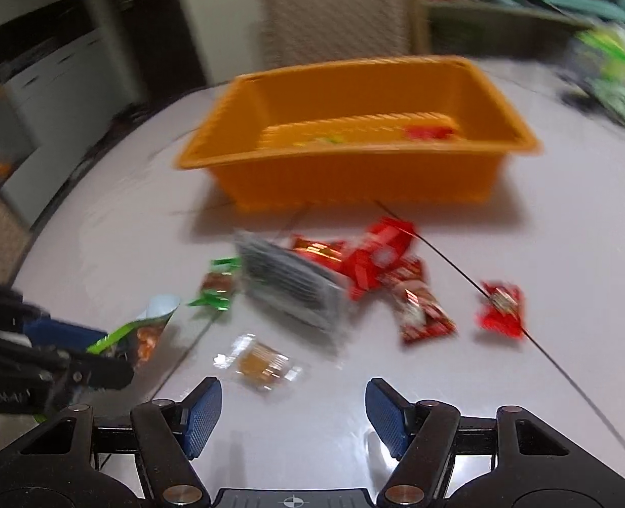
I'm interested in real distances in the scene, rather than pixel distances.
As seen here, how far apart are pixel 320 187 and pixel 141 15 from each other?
10.279 ft

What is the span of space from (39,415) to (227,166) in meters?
0.213

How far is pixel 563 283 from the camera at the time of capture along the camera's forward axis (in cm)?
22.4

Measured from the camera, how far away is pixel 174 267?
0.293m

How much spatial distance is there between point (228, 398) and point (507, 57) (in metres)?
1.562

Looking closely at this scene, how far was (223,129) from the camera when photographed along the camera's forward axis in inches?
13.36

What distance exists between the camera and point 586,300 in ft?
0.692

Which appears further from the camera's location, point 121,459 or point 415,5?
point 415,5

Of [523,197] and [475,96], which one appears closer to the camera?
[523,197]

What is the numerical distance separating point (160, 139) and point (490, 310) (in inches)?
18.62

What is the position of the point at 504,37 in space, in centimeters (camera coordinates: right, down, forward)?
(75.3, -86.8, 116.7)

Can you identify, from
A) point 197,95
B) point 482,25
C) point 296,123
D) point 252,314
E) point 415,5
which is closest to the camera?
point 252,314

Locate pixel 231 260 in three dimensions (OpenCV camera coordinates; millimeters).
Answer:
(-57, 4, 265)

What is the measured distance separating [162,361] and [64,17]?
3.047 m

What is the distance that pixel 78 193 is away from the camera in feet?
1.420

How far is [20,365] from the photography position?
11.8cm

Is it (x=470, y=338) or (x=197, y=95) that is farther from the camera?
(x=197, y=95)

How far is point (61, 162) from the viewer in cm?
200.8

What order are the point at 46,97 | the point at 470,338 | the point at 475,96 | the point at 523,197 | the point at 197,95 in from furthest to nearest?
the point at 46,97 > the point at 197,95 > the point at 475,96 > the point at 523,197 > the point at 470,338

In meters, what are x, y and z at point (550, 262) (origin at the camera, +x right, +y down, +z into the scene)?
(0.176, 0.002, 0.239)

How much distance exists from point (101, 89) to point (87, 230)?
2.753 metres

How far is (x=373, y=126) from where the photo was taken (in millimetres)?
402

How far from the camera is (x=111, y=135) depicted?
2417 mm
